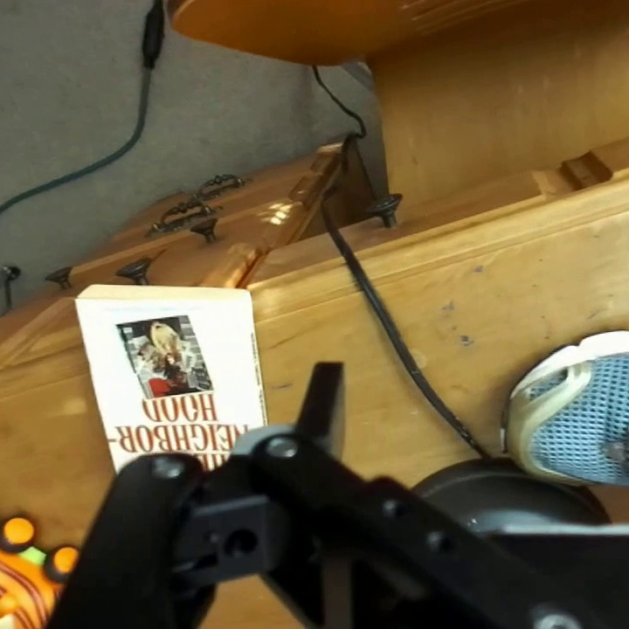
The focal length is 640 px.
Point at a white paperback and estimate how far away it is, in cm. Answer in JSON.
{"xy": [169, 335], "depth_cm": 40.5}
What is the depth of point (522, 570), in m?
0.076
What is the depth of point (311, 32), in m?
0.428
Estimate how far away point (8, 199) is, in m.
1.216
